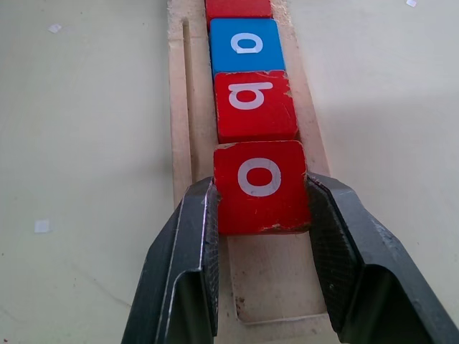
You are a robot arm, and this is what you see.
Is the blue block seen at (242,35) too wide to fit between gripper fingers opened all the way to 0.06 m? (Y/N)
N
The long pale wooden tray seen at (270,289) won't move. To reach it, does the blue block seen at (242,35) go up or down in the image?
down
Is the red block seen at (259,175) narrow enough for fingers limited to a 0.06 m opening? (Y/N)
Y
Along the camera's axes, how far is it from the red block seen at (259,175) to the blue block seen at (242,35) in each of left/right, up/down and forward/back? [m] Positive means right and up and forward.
[0.00, 0.06, 0.03]
